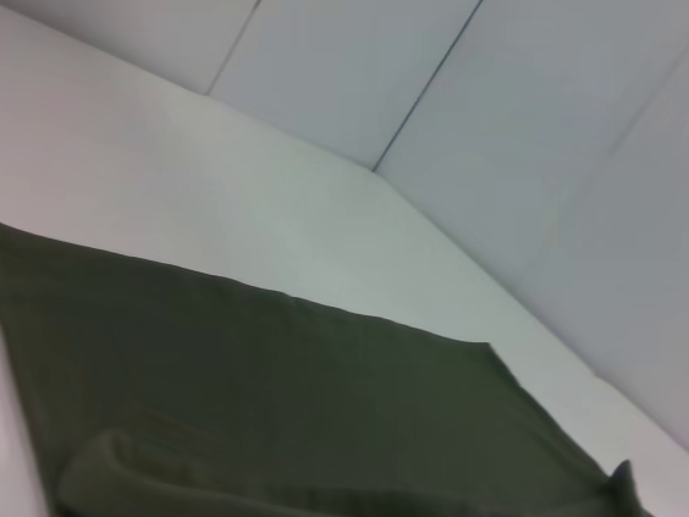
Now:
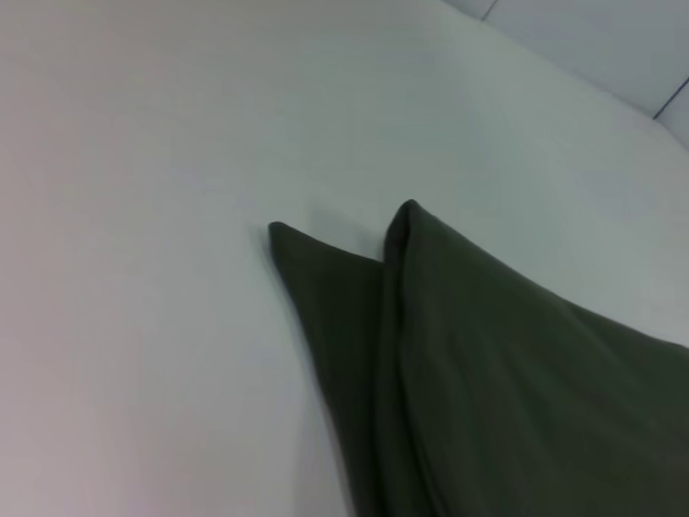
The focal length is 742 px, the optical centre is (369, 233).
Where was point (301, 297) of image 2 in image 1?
[15, 322]
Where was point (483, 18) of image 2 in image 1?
[206, 93]
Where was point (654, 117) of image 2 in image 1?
[372, 169]
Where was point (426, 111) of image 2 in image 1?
[145, 173]
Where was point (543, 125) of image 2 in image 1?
[261, 180]
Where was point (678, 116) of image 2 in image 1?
[389, 168]
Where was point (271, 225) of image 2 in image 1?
out of view
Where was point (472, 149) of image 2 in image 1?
[189, 202]
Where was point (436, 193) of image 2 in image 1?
[152, 238]
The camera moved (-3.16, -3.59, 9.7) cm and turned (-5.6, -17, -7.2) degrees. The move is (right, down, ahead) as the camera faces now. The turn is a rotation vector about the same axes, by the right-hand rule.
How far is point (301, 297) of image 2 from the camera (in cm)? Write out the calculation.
In image 1: (15, 322)
Lens distortion: small
Without the rotation = (15, 322) rotated by (5.6, 17, 7.2) degrees = (256, 216)
Disparity in y = 216 - 297 = -81 px
Pixels from centre = 216 - 233 = -17 px
Depth = (focal length · move down - pixels from centre · move ahead) / disparity = (742 · (-3.59) - (-17) · 9.7) / (-81) = (-2663.78 - (-164.9)) / (-81) = -2498.88 / (-81) = 30.9 cm
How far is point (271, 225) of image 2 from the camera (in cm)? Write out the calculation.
In image 1: out of view, so can't triangulate
Estimated depth ≈ 33.8 cm
